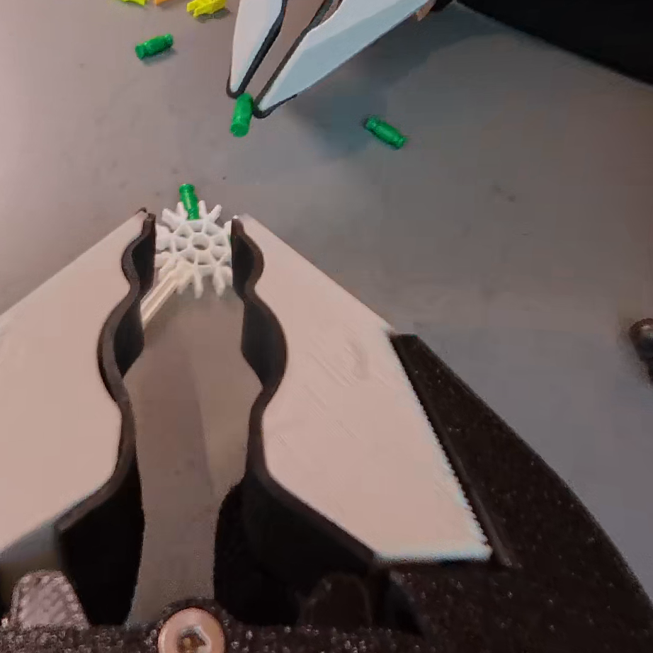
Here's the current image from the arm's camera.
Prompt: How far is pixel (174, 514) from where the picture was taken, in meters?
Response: Pixel (174, 514) sits about 0.160 m away.

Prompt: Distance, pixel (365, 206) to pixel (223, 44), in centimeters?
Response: Straight line: 10.5 cm.

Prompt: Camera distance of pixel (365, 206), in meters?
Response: The camera is 0.235 m from pixel (365, 206).

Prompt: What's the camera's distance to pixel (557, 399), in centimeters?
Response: The camera is 22.3 cm from pixel (557, 399).

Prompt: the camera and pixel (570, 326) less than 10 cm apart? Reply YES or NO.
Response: NO.

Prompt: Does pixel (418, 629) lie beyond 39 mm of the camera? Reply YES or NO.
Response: YES.

